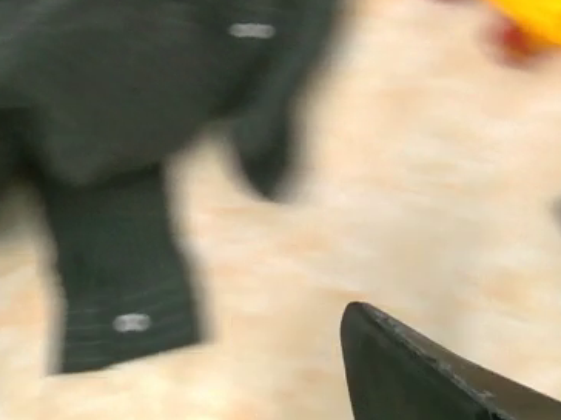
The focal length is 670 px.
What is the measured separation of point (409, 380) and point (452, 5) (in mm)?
364

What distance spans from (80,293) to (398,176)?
0.225 m

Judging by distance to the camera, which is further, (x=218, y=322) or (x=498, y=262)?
(x=218, y=322)

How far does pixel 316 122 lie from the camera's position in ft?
1.434

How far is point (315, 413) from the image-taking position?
0.373 meters

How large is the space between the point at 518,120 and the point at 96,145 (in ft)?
0.806

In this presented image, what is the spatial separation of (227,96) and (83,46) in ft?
0.322

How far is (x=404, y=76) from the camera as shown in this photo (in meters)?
0.426

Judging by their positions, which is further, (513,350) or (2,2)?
(2,2)

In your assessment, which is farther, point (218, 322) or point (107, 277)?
point (107, 277)

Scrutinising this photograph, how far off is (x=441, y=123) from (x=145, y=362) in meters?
0.232

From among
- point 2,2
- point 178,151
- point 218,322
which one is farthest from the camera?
point 2,2

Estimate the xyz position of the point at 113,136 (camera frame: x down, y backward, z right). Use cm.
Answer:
(-4.7, -41.2, -10.6)

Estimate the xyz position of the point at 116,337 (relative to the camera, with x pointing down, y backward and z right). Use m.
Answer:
(0.084, -0.428, -0.109)

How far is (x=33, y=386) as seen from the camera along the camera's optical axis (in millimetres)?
446

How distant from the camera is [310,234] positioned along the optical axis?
411mm

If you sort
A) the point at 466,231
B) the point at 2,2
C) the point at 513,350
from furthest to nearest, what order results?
1. the point at 2,2
2. the point at 466,231
3. the point at 513,350

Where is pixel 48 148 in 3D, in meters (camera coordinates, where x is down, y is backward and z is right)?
(-0.040, -0.411, -0.149)

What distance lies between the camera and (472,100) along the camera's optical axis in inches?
15.94

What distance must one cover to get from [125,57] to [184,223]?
0.380 ft

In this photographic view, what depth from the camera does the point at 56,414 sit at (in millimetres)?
431

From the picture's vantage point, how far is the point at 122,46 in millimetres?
421

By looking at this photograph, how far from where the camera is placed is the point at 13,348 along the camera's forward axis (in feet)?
1.524
